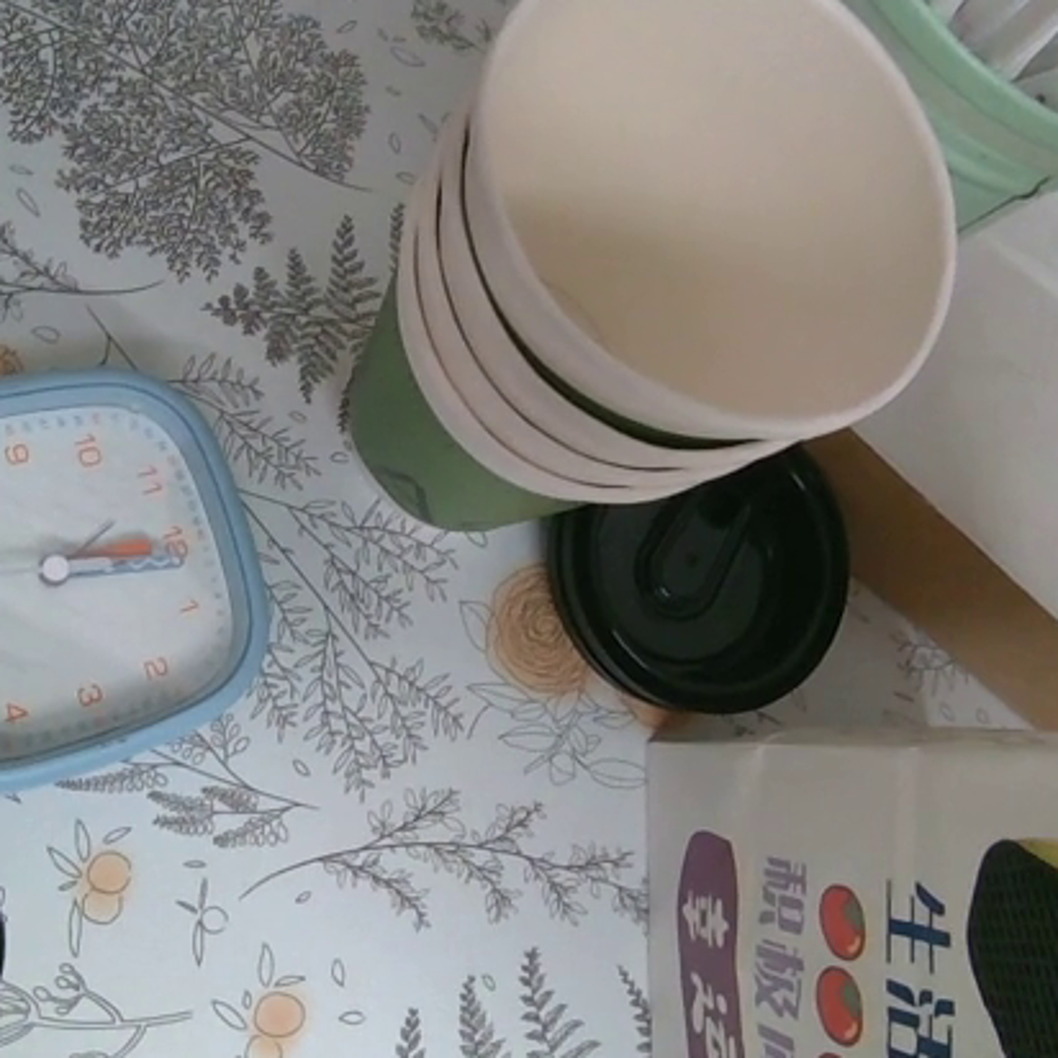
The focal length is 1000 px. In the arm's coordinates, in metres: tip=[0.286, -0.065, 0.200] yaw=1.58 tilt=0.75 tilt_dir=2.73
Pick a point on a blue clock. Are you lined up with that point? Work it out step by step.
Blue clock: at (44, 576)
Where the gripper would land if it went straight down: (233, 803)
Offset right in the picture: about -0.049 m
Offset up in the picture: about 0.053 m
Picture right, in the arm's axes = (cos(yaw), sin(yaw)) = (cos(1.58), sin(1.58)) = (-0.009, 1.000)
Picture up, in the arm's axes = (-sin(yaw), cos(yaw)) = (-1.000, -0.009)
Move = offset right * picture right + offset up * picture up = -0.049 * (-0.009, 1.000) + 0.053 * (-1.000, -0.009) = (-0.053, -0.049) m
Goal = tip + move = (0.286, -0.065) + (-0.053, -0.049) = (0.233, -0.114) m
Length of the move = sqrt((-0.053)^2 + (-0.049)^2) = 0.072 m
Lined up (within 0.02 m)? 0.072 >= 0.02, so no
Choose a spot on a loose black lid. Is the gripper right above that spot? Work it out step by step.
Loose black lid: at (699, 581)
Where the gripper would land if it went straight down: (233, 803)
Offset right in the picture: about 0.133 m
Offset up in the picture: about 0.062 m
Picture right, in the arm's axes = (cos(yaw), sin(yaw)) = (cos(1.58), sin(1.58)) = (-0.009, 1.000)
Picture up, in the arm's axes = (-sin(yaw), cos(yaw)) = (-1.000, -0.009)
Move = offset right * picture right + offset up * picture up = 0.133 * (-0.009, 1.000) + 0.062 * (-1.000, -0.009) = (-0.063, 0.132) m
Goal = tip + move = (0.286, -0.065) + (-0.063, 0.132) = (0.223, 0.067) m
Length of the move = sqrt((-0.063)^2 + 0.132^2) = 0.146 m
Lined up (within 0.02 m)? 0.146 >= 0.02, so no
